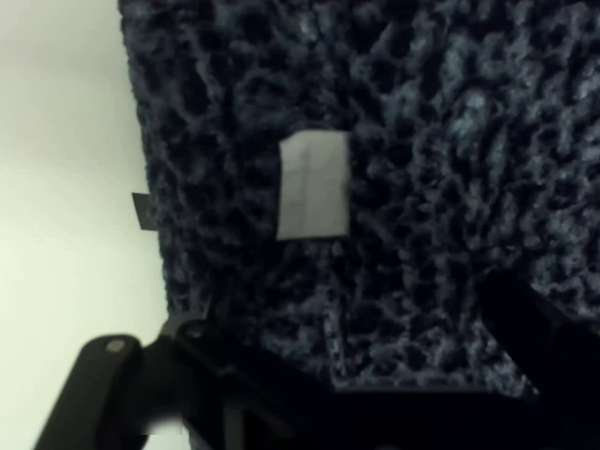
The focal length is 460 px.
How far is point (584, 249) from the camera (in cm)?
16.0
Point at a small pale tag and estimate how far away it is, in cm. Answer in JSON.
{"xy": [314, 184], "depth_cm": 13.9}
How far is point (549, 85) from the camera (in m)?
0.141
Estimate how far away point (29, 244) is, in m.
0.214
